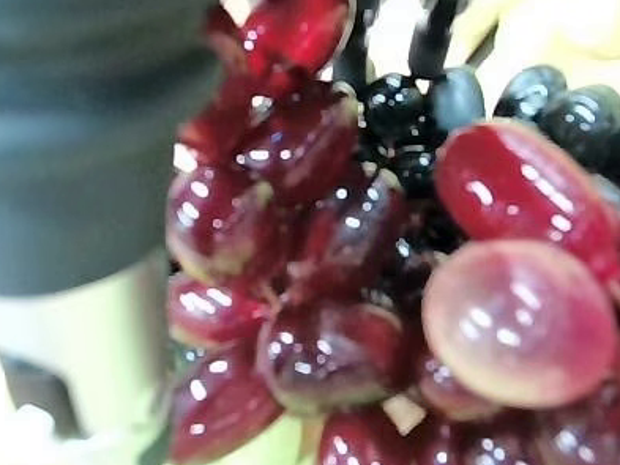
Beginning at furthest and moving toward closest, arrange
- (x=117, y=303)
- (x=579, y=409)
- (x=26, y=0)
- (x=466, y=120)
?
1. (x=466, y=120)
2. (x=579, y=409)
3. (x=117, y=303)
4. (x=26, y=0)

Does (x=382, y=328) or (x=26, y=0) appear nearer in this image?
(x=26, y=0)

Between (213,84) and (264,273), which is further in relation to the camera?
(264,273)

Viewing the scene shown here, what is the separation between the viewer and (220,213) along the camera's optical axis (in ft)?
0.321

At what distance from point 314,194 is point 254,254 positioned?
1.9 cm

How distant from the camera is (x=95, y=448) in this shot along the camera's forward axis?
7.3 cm

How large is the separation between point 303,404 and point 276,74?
2.75 inches

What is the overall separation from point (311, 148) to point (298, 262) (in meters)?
0.025

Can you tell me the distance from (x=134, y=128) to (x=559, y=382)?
7.2 cm

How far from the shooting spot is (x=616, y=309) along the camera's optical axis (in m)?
0.083

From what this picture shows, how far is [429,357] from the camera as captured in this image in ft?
0.340

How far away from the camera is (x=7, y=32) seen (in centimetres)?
3.9

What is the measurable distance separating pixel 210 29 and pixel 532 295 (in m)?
0.071

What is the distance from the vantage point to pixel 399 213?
10.9cm

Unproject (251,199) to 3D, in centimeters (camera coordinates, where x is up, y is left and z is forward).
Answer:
(0.7, 1.2, 10.0)

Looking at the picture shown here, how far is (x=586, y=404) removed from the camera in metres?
0.088

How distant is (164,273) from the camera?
66 millimetres

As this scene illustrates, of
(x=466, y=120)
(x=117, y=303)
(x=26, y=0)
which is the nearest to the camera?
(x=26, y=0)

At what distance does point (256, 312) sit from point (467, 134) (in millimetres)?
62

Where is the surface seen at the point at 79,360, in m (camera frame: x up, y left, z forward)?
(-0.016, 0.029, 0.063)

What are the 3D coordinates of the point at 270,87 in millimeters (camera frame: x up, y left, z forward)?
(32, 9, 107)

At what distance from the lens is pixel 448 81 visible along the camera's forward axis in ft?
0.427

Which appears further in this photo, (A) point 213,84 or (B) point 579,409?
(B) point 579,409
